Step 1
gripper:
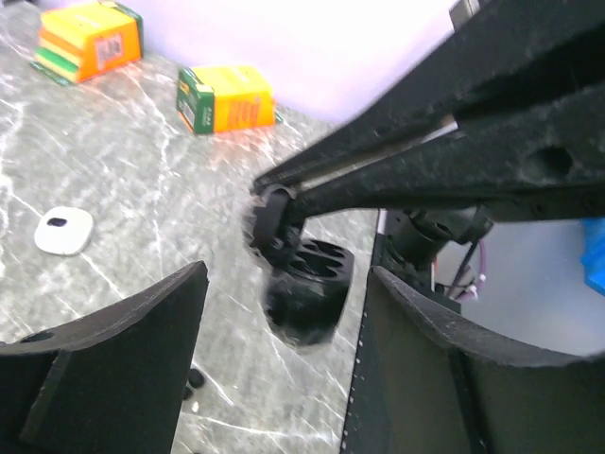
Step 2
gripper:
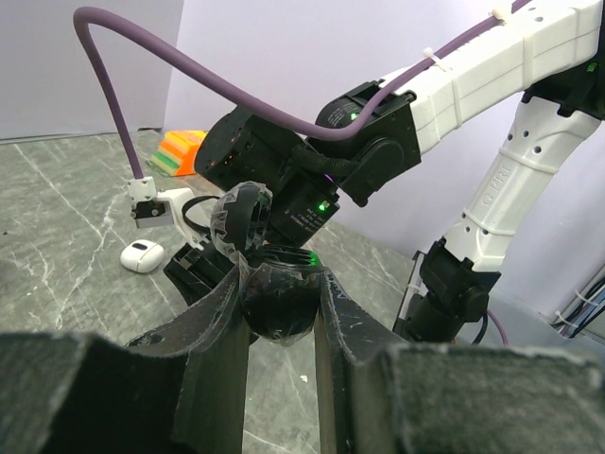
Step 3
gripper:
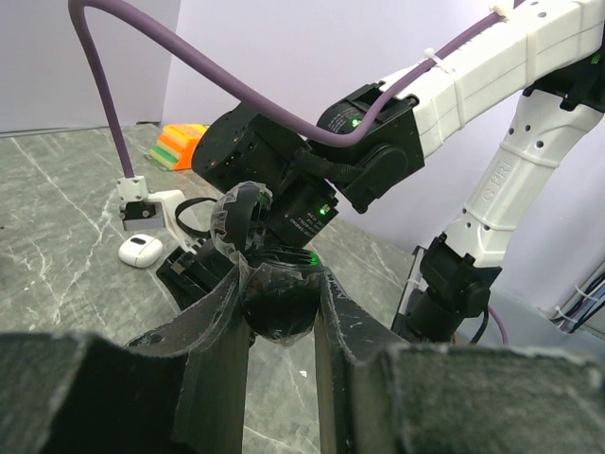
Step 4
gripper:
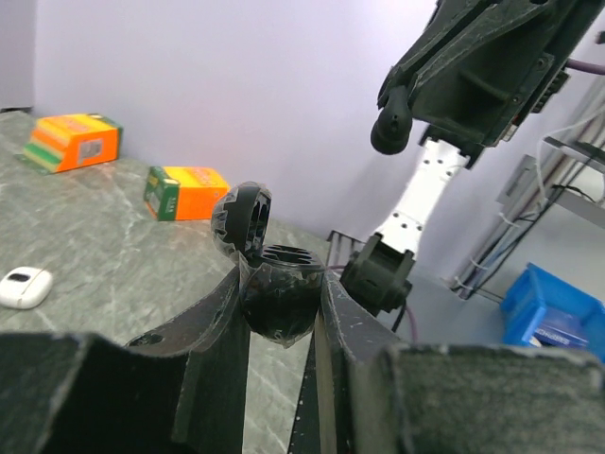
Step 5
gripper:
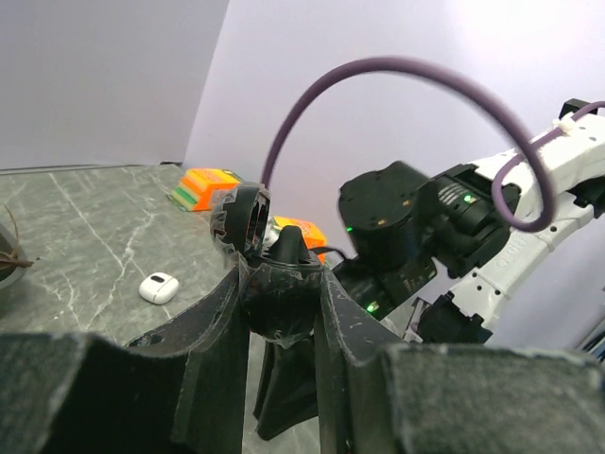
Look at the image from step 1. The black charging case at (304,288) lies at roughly 10 centimetres from the camera.
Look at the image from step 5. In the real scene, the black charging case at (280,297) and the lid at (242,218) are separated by 3 centimetres, point to point.
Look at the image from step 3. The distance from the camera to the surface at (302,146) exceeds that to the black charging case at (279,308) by 16 centimetres.
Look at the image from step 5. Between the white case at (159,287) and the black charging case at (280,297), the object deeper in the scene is the white case.
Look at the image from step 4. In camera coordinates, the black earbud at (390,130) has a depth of 14 centimetres.
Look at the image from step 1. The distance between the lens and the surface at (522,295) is 52 centimetres.
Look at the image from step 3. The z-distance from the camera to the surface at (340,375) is 6 centimetres.
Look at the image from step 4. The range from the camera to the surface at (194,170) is 67 centimetres.
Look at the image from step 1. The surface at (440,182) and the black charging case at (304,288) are 4 centimetres apart.
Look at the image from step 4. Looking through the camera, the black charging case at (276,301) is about 11 centimetres away.
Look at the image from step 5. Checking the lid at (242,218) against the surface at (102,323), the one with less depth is the lid at (242,218).
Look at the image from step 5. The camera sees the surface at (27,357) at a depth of 3 centimetres.
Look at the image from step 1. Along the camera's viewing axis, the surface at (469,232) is 39 centimetres out.
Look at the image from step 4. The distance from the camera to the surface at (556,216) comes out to 73 centimetres.
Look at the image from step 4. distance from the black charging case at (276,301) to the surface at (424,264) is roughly 76 centimetres
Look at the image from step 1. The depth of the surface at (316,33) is 61 centimetres.
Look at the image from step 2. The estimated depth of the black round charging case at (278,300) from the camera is 10 centimetres.
